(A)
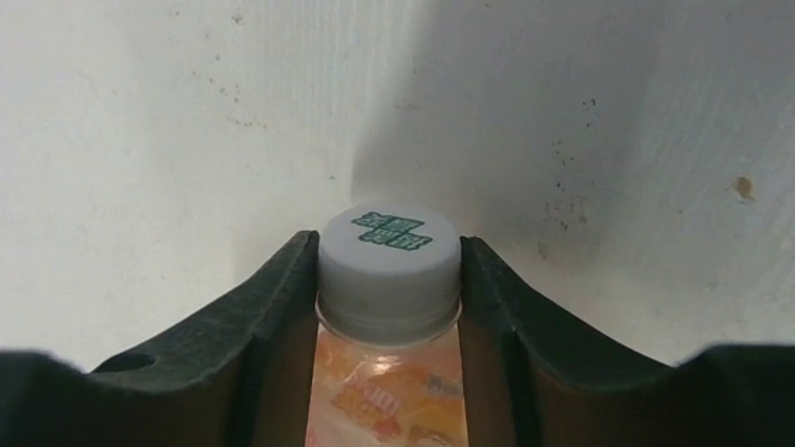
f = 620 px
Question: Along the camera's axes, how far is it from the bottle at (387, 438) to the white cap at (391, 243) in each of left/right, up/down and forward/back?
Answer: right: 1 mm, then up: 45 mm, then back: 14 mm

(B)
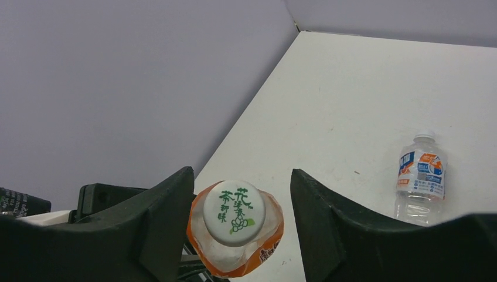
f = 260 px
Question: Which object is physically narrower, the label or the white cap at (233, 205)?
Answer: the white cap

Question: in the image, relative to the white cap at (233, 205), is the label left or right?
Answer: right

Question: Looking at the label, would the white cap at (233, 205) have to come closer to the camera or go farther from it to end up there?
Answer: farther

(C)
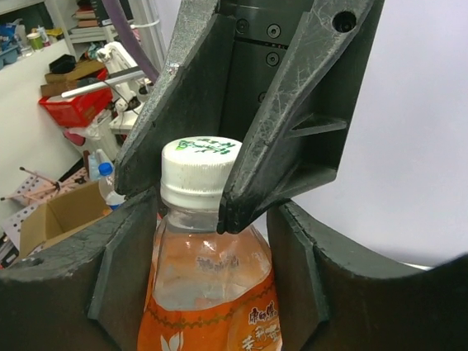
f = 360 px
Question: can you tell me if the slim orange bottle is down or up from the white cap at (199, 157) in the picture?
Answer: down

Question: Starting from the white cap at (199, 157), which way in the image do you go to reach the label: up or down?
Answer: down

